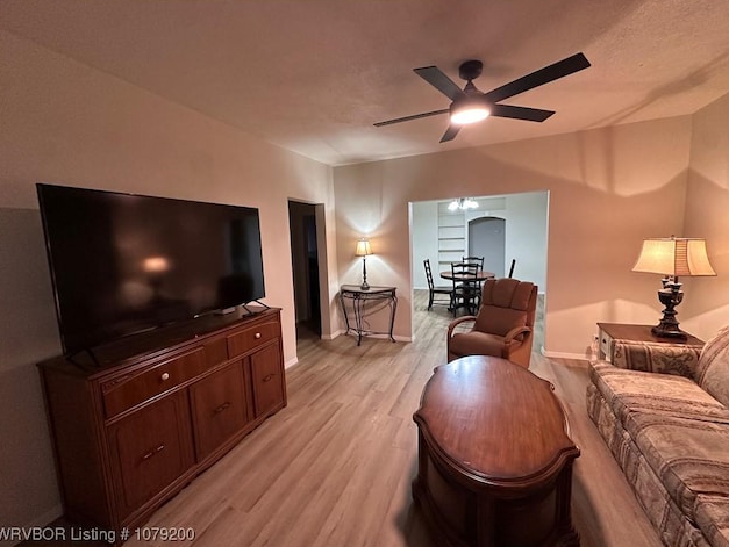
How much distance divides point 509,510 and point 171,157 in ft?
10.0

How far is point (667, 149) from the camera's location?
3.05 meters

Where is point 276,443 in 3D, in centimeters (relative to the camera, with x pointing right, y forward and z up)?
(-68, 231, -130)

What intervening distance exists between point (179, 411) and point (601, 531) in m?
2.42

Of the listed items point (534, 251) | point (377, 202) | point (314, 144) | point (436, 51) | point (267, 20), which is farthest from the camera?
point (534, 251)

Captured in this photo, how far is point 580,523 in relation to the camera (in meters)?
1.59

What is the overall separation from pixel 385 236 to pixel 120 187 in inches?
121

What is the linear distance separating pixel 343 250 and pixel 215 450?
3.09 m

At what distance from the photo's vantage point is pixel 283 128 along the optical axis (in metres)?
2.94

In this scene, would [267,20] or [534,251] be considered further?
[534,251]

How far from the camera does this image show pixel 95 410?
57.4 inches

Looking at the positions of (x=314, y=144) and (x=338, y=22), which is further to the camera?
(x=314, y=144)

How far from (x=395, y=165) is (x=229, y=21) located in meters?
2.91

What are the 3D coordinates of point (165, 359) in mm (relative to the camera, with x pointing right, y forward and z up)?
(-1173, 1775, -506)

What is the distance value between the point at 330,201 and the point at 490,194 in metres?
2.23

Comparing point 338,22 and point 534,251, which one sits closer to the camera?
point 338,22

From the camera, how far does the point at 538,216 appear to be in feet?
23.4

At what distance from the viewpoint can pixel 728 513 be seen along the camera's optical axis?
1142 mm

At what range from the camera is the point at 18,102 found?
1563mm

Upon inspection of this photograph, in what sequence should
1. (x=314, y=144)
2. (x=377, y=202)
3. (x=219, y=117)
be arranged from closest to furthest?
(x=219, y=117) < (x=314, y=144) < (x=377, y=202)

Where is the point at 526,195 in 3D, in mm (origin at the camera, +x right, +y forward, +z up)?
(3874, 7179, 1874)

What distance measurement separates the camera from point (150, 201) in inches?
73.5

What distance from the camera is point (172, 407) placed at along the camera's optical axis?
5.97ft
